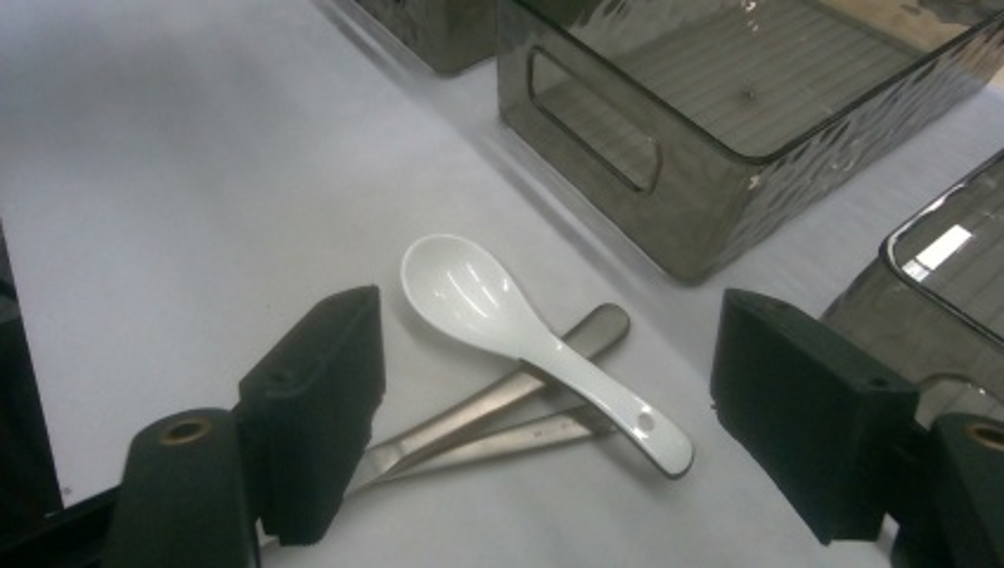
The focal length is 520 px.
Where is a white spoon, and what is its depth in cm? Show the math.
Position in the image: (462, 289)
Opposite edges: (408, 254), (689, 442)
Apparent size = √((689 - 408)² + (442 - 254)²) = 338 px
Physical size ≈ 13.0 cm
Distance = focal length × physical size / apparent size = 520 × 13.0 / 338 = 20.0 cm
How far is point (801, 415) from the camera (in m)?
0.074
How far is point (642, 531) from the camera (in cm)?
17.5
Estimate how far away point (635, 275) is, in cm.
23.4
